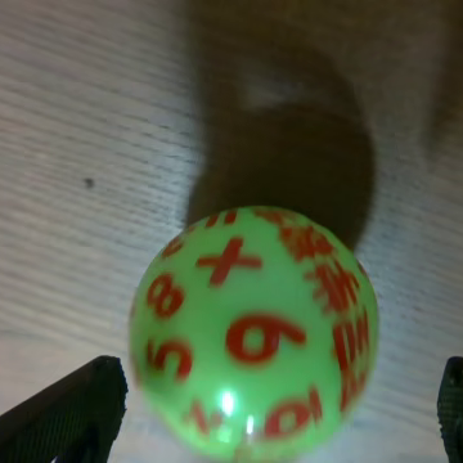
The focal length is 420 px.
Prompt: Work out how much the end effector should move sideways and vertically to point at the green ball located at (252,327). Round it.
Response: Move 0 cm left and 2 cm up to align with the green ball located at (252,327).

